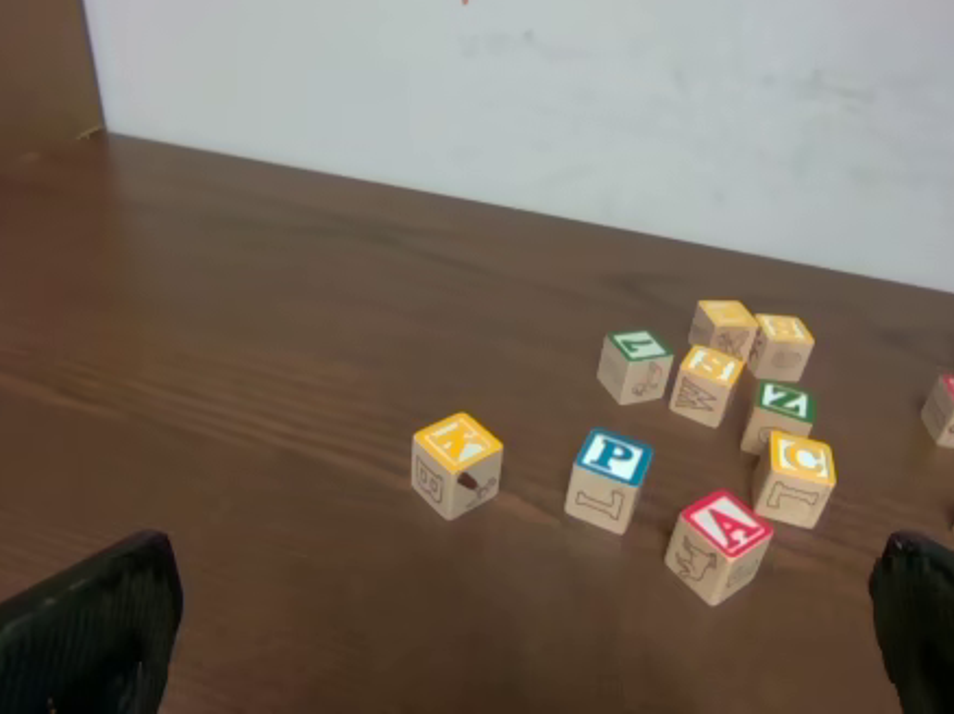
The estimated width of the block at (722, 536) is 1.6 in.
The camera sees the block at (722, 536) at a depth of 11.3 in.
